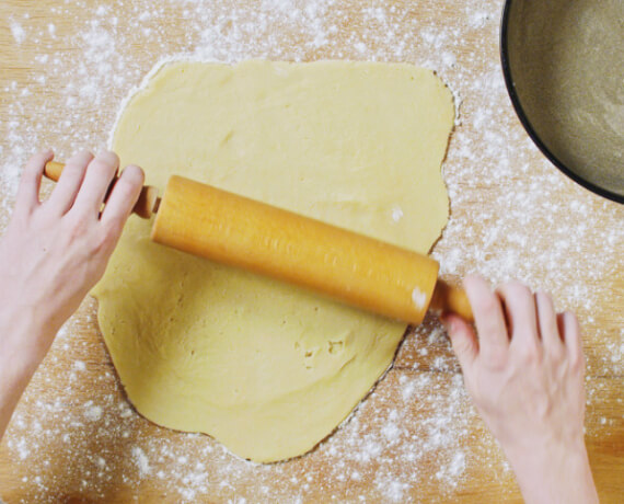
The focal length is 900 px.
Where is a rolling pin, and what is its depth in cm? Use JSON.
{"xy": [295, 250], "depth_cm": 72.3}
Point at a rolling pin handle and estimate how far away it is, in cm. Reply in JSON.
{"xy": [139, 206], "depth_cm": 75.1}
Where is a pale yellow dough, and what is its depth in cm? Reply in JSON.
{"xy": [249, 318], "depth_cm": 81.8}
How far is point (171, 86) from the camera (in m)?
0.83
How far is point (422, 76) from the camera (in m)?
0.84
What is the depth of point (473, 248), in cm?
84.6
